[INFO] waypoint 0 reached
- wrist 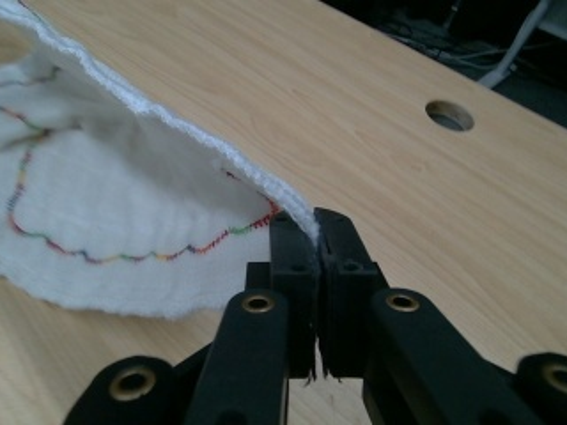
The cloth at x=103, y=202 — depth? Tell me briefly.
The cloth at x=103, y=202 sits about 243 mm away.
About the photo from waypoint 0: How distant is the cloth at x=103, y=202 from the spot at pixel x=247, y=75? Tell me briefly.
approx 200 mm
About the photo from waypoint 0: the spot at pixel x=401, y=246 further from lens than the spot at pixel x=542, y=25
no
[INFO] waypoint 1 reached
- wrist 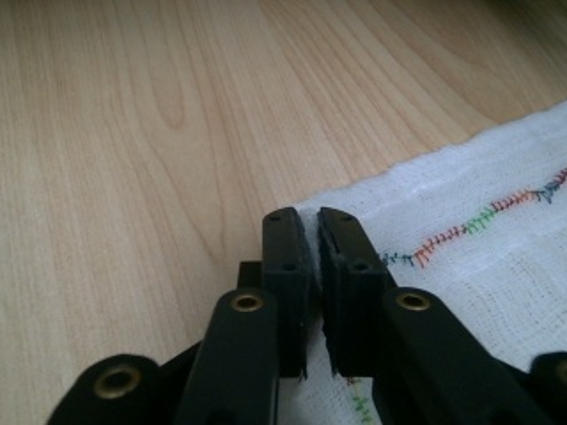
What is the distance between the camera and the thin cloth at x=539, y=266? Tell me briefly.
Approximately 107 mm.
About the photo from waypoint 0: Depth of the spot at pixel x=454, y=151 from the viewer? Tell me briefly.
Maybe 351 mm.
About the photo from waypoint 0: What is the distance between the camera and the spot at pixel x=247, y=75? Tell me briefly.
It's 375 mm away.
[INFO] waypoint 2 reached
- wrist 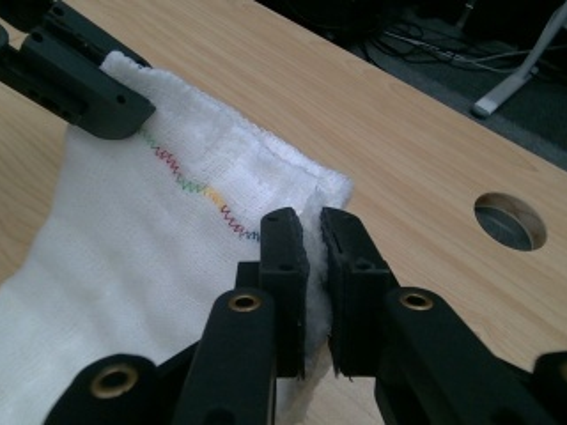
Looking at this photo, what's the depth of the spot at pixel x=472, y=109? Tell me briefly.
Close to 1495 mm.
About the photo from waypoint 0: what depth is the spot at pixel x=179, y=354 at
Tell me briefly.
205 mm or so.
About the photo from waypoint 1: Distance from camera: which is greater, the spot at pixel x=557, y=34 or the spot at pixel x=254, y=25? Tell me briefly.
The spot at pixel x=557, y=34, I'd say.
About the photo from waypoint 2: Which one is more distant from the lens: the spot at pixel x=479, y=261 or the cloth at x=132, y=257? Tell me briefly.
Probably the spot at pixel x=479, y=261.
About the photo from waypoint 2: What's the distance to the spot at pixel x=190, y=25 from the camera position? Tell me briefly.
367 mm from the camera.
